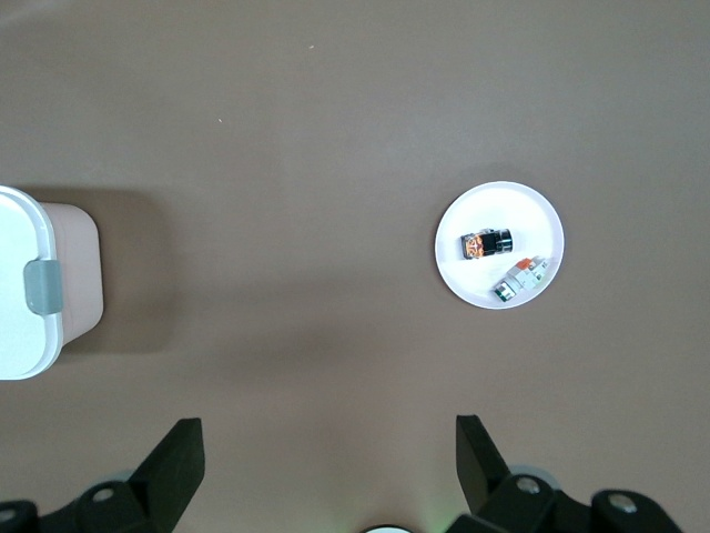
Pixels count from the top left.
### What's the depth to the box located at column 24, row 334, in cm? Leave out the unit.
51.0

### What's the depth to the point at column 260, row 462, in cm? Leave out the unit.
69.6

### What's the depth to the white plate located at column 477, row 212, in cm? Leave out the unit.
62.3

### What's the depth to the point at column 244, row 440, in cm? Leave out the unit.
69.1

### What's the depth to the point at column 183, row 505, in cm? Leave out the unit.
13.1

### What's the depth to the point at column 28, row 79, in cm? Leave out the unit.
61.8

